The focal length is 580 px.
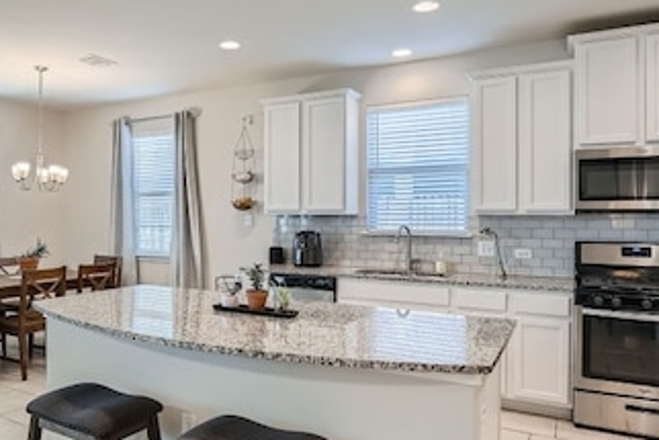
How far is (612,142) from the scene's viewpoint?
408cm

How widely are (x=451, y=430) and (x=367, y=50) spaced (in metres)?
3.33

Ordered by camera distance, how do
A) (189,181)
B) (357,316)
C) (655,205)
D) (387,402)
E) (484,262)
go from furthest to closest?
(189,181) → (484,262) → (655,205) → (357,316) → (387,402)

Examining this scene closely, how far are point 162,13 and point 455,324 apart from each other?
2627 millimetres

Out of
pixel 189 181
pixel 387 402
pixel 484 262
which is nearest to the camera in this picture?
pixel 387 402

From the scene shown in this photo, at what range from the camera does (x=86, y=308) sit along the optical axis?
2798mm

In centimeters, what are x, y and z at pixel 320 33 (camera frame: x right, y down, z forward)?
(-9, -135, 419)

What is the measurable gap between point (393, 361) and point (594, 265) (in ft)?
9.53

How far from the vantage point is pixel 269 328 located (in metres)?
2.45

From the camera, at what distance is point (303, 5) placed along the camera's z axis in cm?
362

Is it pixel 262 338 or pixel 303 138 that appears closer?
pixel 262 338

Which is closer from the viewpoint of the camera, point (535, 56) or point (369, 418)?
point (369, 418)

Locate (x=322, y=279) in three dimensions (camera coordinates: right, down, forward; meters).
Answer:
(-0.09, 0.49, 4.77)

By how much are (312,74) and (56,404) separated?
12.6 ft

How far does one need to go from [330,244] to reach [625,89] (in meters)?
2.55

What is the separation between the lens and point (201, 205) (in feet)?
19.4

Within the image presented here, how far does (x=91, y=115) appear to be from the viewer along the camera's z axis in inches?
264

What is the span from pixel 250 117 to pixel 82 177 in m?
2.58

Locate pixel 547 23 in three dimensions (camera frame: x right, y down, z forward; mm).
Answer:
(1438, -1333, 4147)

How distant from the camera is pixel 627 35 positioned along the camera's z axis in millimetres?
3993

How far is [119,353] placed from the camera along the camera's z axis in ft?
8.76

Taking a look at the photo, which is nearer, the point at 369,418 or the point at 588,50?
the point at 369,418

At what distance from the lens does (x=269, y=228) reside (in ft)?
18.6
